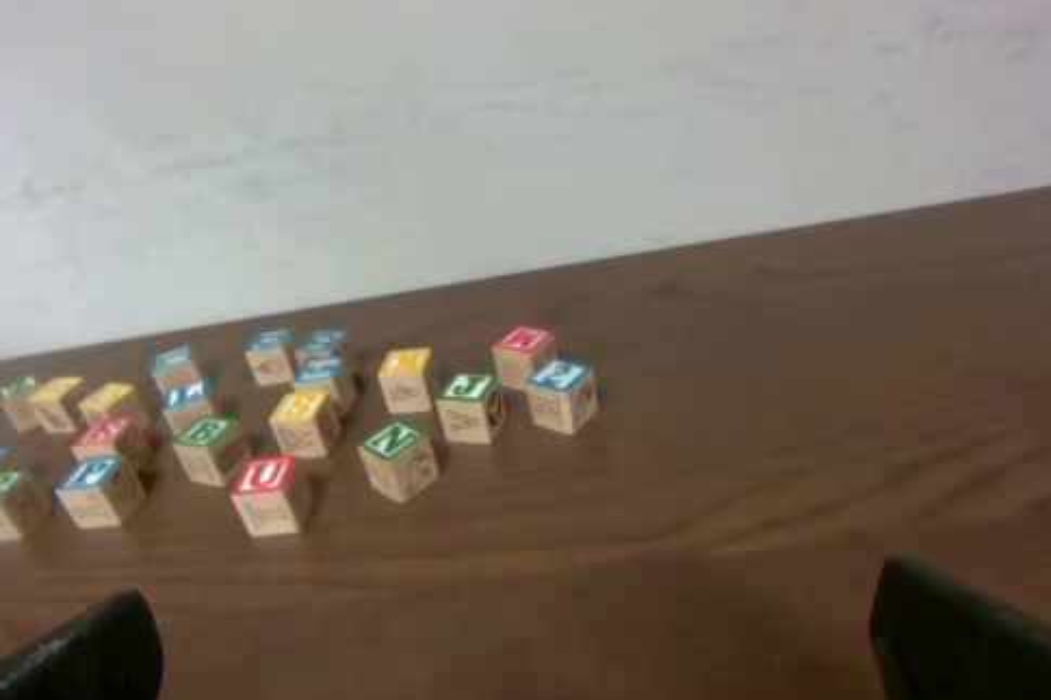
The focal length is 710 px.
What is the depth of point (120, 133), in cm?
56.1
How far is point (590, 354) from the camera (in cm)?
48.0
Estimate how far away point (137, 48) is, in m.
0.528
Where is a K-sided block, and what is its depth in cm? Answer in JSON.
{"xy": [471, 397], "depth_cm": 40.2}
